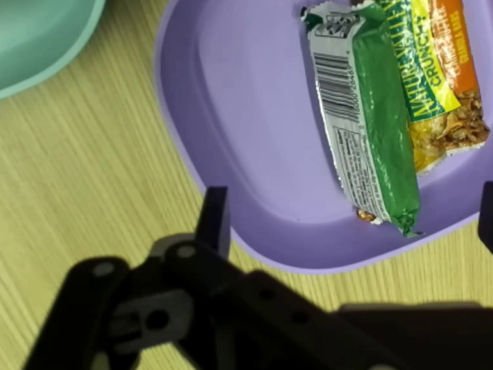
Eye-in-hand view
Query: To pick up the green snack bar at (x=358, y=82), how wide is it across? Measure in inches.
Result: 1.7 in.
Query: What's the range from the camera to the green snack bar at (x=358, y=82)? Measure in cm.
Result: 21.4 cm.
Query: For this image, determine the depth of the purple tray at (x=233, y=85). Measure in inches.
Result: 9.8 in.
